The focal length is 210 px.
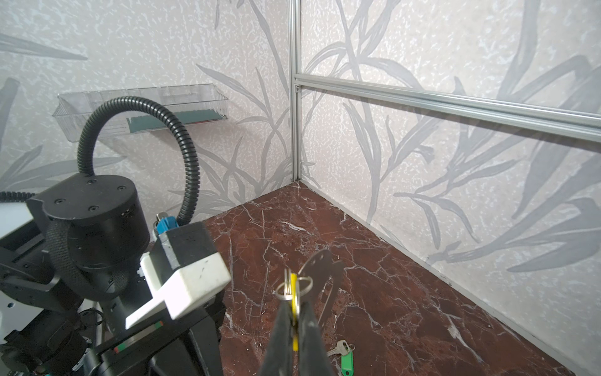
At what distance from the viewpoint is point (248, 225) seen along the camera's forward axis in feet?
2.37

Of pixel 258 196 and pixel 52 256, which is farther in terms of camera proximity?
pixel 258 196

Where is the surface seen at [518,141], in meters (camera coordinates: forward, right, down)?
(0.386, 0.412, -0.082)

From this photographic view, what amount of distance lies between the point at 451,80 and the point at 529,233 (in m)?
0.32

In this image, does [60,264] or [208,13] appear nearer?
[60,264]

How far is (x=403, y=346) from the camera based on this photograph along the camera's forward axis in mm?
423

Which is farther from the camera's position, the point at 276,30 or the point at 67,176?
the point at 276,30

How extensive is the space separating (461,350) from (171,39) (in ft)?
3.10

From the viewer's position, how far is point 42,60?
0.45 m

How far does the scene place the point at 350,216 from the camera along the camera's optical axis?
0.74m

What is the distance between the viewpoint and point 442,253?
1.840ft

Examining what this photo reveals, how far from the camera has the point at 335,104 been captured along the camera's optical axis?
70.3 cm

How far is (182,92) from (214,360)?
2.124 ft

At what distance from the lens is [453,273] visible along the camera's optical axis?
55.2 cm

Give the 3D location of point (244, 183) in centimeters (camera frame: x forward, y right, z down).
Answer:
(86.9, -19.8, -2.2)

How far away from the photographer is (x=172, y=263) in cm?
12.5

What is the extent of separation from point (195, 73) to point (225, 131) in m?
0.18
